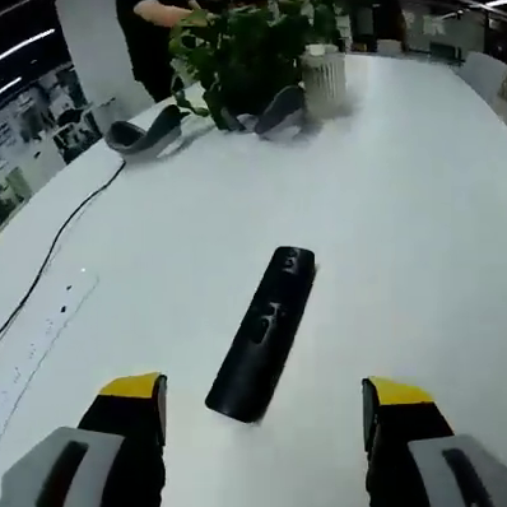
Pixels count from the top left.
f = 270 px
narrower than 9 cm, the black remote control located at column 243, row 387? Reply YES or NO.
YES
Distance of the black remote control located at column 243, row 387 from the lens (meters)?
Somewhere near 0.162 m.
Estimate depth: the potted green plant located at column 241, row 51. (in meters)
It's 0.385 m away.
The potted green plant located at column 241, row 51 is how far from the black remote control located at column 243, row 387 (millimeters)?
It comes to 490 mm.
